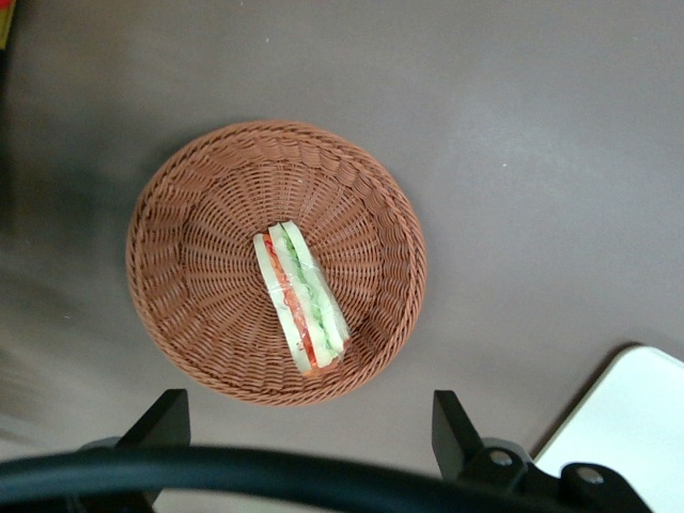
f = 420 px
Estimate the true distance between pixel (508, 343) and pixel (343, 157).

29.6 cm.

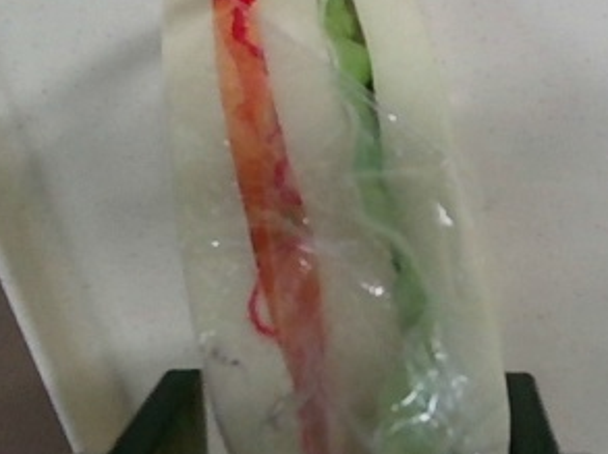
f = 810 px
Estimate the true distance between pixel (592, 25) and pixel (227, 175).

9.0 cm.

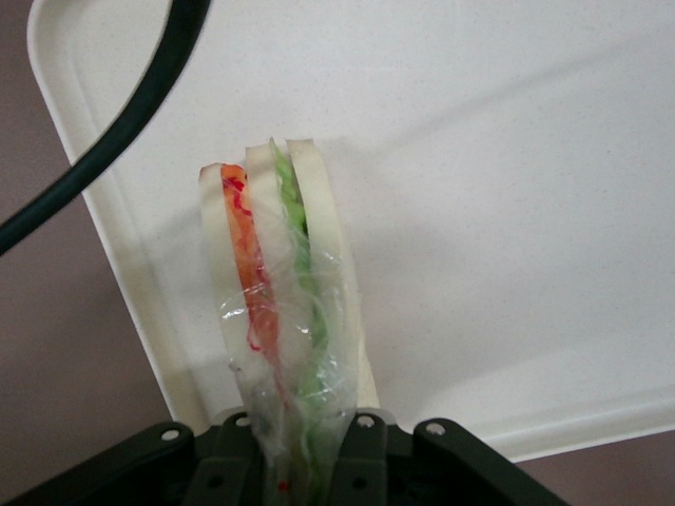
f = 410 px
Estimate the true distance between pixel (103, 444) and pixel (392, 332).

17.0 cm.

